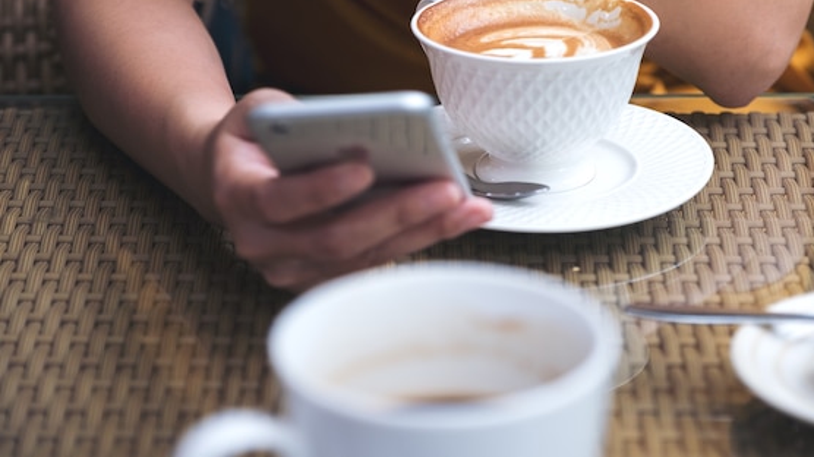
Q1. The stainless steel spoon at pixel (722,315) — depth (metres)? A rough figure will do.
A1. 0.75 m, roughly.

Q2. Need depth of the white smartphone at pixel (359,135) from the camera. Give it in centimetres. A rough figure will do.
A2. The depth is 68 cm.

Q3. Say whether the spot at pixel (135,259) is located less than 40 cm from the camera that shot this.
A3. No

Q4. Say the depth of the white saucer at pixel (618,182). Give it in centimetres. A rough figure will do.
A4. The camera is 87 cm from the white saucer at pixel (618,182).

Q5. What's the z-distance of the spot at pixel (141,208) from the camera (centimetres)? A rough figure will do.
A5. 87 cm or so.

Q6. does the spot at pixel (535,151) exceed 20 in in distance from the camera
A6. Yes

